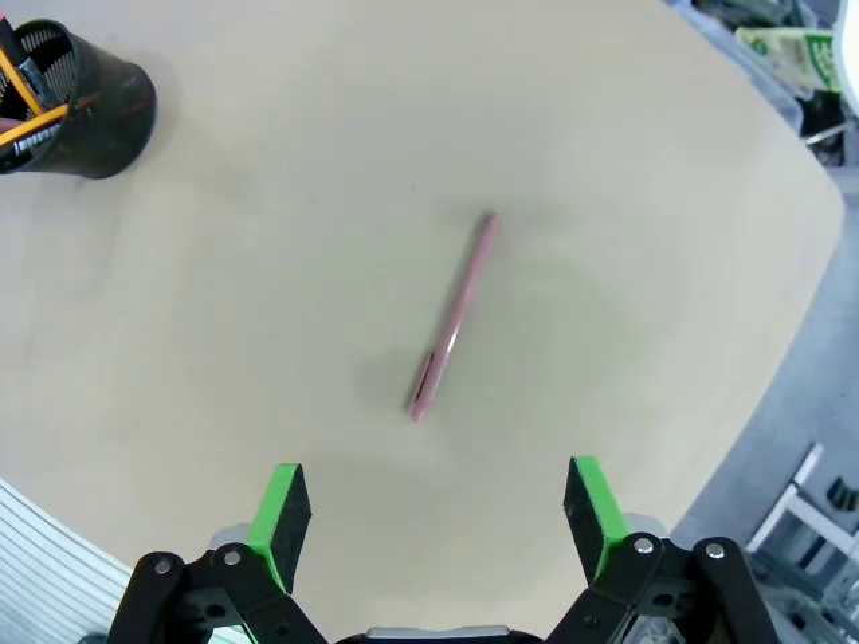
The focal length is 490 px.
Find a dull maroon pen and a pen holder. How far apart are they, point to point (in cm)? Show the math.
Dull maroon pen: at (436, 361), depth ≈ 30.7 cm
Pen holder: at (102, 133), depth ≈ 21.0 cm
Gap across the image ≈ 22.4 cm
Depth gap = 30.7 − 21.0 = 9.7 cm
Distance = √(gap across the image² + depth gap²) = √(22.4² + 9.7²) = 24.4 cm
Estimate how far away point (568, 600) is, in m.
0.37
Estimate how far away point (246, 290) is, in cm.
29.0
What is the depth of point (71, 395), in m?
0.29
